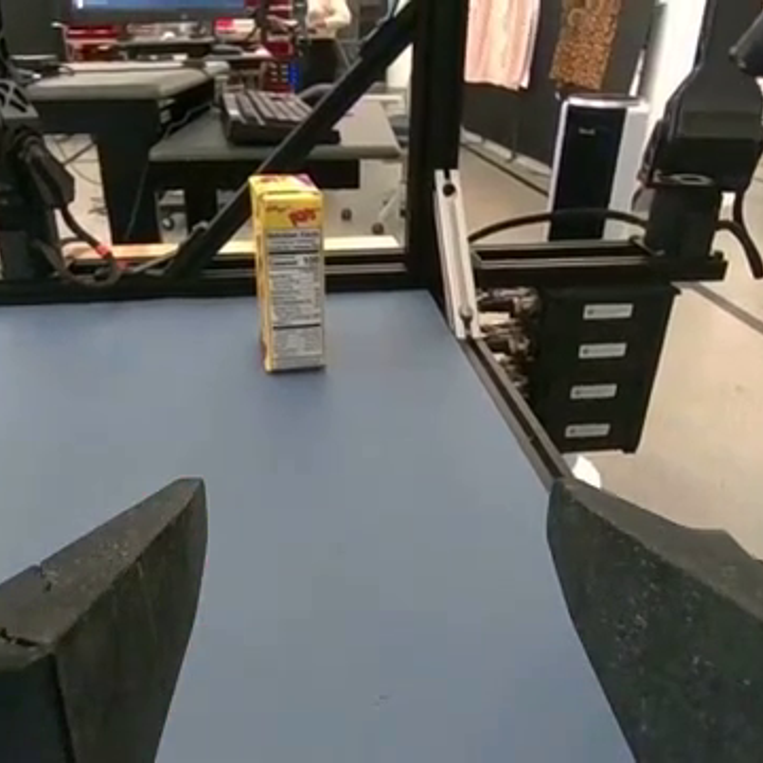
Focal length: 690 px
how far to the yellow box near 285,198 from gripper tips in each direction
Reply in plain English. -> To land the fingertips on the yellow box near 285,198, translate the gripper 0.031 m to the left, 0.021 m up and 0.341 m forward.
